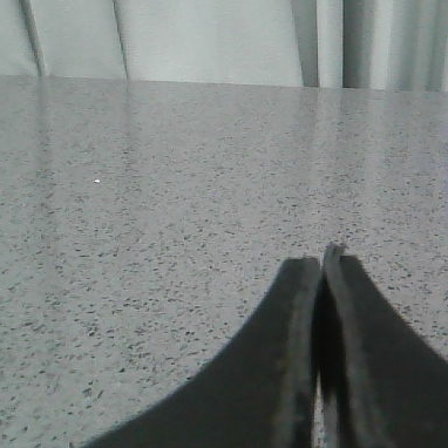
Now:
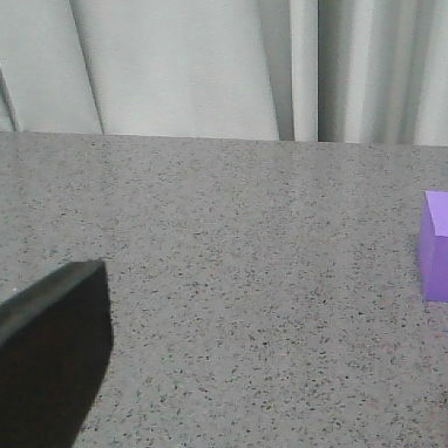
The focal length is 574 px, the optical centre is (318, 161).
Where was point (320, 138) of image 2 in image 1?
[345, 85]
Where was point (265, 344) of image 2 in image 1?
[294, 206]
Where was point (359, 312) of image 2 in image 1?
[393, 188]
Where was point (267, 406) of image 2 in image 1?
[299, 244]
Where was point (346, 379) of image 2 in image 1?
[382, 229]
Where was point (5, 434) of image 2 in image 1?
on the gripper
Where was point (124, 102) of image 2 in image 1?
[151, 47]
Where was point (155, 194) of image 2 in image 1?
[179, 114]
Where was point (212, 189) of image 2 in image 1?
[237, 113]
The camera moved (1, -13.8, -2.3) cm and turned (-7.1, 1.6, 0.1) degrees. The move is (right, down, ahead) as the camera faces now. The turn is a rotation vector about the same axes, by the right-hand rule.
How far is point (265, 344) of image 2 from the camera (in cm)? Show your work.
In image 1: (294, 206)
Lens distortion: small
Without the rotation = (294, 206) rotated by (7.1, -1.6, -0.1) degrees = (278, 135)
Shift in y = 135 − 344 = -209 px
Pixels from centre = 135 − 161 = -26 px
Depth = (focal length × move down − pixels from centre × move ahead) ÷ shift = (574 × (-13.8) − (-26) × (-2.3)) ÷ (-209) = (-7921.2 − 59.8) ÷ (-209) = -7981 ÷ (-209) = 38.2 cm
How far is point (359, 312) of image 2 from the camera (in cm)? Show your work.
In image 1: (393, 188)
Lens distortion: small
Without the rotation = (393, 188) rotated by (7.1, -1.6, -0.1) degrees = (377, 117)
Shift in y = 117 − 312 = -195 px
Pixels from centre = 117 − 161 = -44 px
Depth = (focal length × move down − pixels from centre × move ahead) ÷ shift = (574 × (-13.8) − (-44) × (-2.3)) ÷ (-195) = (-7921.2 − 101.2) ÷ (-195) = -8022.4 ÷ (-195) = 41.1 cm
